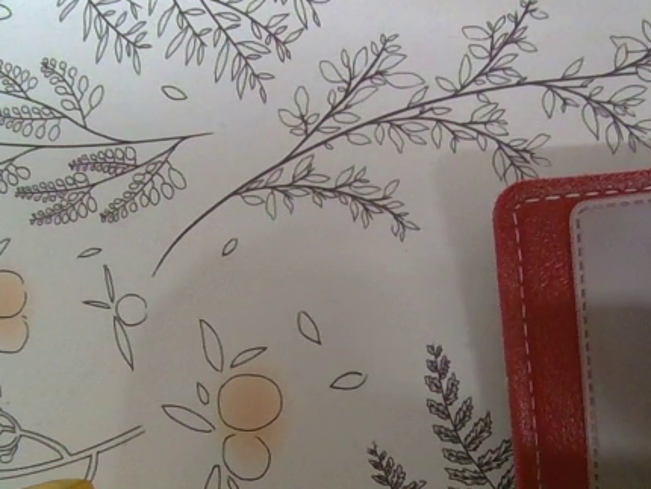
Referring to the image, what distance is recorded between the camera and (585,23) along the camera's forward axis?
10.5 cm

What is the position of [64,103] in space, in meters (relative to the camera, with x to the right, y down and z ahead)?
(-0.054, -0.029, 0.130)

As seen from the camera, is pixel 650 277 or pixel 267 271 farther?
pixel 267 271

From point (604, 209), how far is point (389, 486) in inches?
2.35

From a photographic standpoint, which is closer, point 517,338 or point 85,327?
point 517,338

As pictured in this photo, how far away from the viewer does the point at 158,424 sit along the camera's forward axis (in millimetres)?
115

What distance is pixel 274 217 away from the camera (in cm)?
11.5

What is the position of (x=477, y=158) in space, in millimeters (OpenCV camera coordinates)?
(28, -16, 106)

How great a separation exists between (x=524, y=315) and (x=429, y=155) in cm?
3.6

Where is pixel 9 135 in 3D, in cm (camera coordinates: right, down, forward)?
(-6.6, -2.3, 13.3)

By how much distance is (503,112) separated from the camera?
4.18 inches

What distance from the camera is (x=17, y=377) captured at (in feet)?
0.408

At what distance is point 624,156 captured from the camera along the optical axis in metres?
0.100

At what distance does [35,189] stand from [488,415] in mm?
102

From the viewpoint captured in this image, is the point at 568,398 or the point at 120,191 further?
the point at 120,191

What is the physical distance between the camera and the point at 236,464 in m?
0.110

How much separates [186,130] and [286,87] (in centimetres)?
2.2

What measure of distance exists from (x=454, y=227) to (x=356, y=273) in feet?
0.065

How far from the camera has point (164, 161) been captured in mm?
122

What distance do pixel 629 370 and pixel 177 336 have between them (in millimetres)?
81

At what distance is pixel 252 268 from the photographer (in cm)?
11.4
